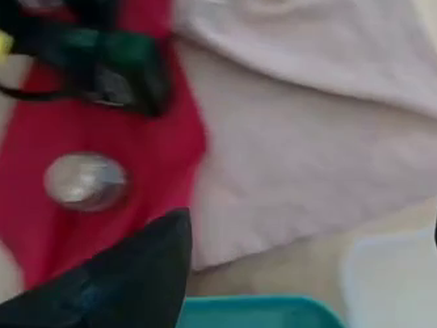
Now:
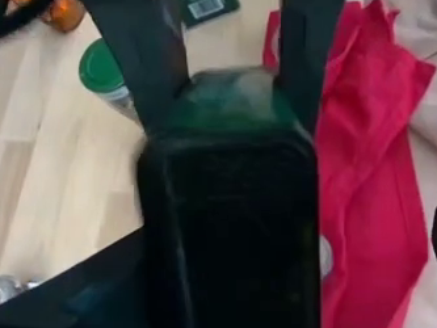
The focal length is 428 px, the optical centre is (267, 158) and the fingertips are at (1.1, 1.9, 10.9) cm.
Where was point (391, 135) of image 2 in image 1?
[149, 40]
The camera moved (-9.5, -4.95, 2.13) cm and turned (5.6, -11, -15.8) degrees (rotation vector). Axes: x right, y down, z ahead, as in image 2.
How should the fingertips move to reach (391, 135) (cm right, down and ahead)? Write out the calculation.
Same point in image 1: (149, 40)
Lens distortion: small
Corrected for the turn = (149, 40) rotated by (-5.6, 11, 15.8) degrees = (264, 71)
Disparity in x = 264 − 391 = -127 px
Pixels from centre = 264 − 267 = -3 px
Depth = (focal length × move right − pixels from centre × move ahead) / disparity = (428 × (-9.5) − (-3) × 2.13) / (-127) = (-4066 − (-6.39)) / (-127) = -4059.61 / (-127) = 32.0 cm
Right of the camera = (x − centre x) × depth / focal length = (391 − 267) × 32.0 / 428 = 9.3 cm
Down from the camera = (y − centre y) × depth / focal length = (135 − 158) × 32.0 / 428 = -1.7 cm
From the fingertips = (right, down, depth) − fingertips = (9.3, -1.7, 32.0) − (1.1, 1.9, 10.9) = (8.2, -3.6, 21.1) cm
Between the fingers? no
